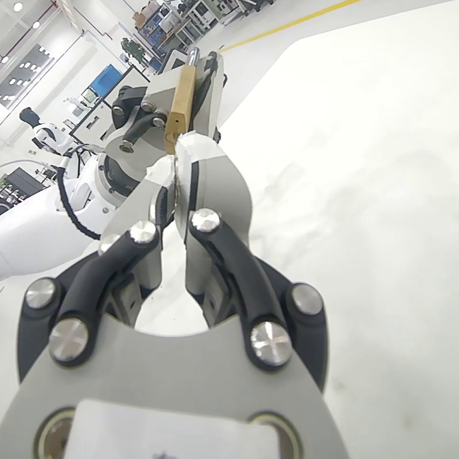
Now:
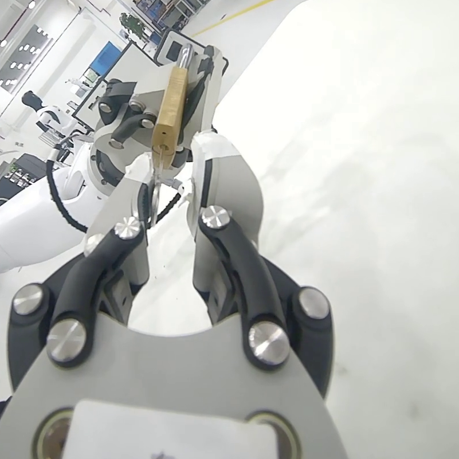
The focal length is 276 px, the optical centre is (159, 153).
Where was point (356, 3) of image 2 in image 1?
[351, 41]
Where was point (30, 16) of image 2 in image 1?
[33, 36]
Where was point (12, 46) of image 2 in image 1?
[14, 62]
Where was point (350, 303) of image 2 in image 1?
[350, 324]
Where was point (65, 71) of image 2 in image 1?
[63, 90]
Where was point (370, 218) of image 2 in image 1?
[367, 242]
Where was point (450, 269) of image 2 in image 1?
[444, 290]
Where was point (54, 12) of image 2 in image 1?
[57, 33]
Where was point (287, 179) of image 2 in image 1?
[287, 202]
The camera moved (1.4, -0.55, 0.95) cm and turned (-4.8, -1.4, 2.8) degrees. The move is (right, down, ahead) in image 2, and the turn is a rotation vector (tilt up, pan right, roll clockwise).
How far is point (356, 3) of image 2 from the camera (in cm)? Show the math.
Same point in image 1: (351, 41)
Lens distortion: too large to triangulate
Depth ≈ 38.7 cm
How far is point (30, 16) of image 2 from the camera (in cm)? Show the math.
Same point in image 1: (33, 36)
Lens distortion: small
With the camera's turn undone = (33, 36) rotated by (4.8, 1.4, -2.8) degrees = (30, 16)
Disparity in x = 30 − 30 = 0 px, too small to triangulate
Depth ≈ 516.3 cm
